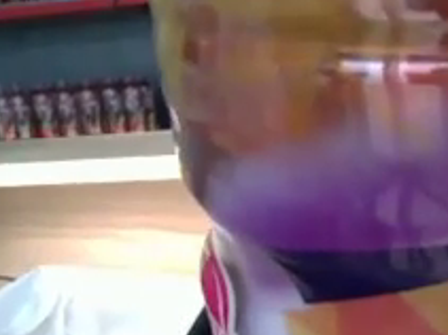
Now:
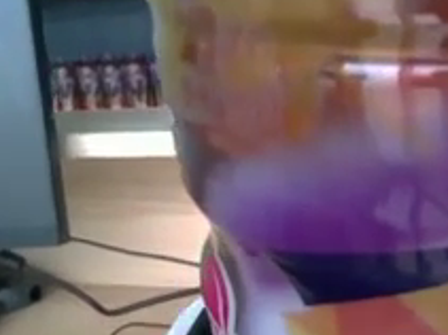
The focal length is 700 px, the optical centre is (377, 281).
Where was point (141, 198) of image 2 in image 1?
[3, 223]
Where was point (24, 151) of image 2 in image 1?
out of view
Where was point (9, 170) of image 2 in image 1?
out of view
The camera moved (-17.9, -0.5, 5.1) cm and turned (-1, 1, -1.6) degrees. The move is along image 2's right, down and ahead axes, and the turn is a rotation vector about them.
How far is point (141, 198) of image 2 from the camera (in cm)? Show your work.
Same point in image 1: (3, 223)
Lens distortion: small
Without the rotation = (3, 223) rotated by (1, -1, 1.6) degrees = (-12, 199)
Disparity in x = -12 - 141 = -153 px
Pixels from centre = -12 - 377 = -389 px
Depth = (focal length × move right - pixels from centre × move ahead) / disparity = (700 × (-17.9) - (-389) × 5.1) / (-153) = (-12530 - (-1983.9)) / (-153) = -10546.1 / (-153) = 68.9 cm
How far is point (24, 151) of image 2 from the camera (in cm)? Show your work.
Same point in image 1: out of view, so can't triangulate
Depth by eye ≈ 51.7 cm
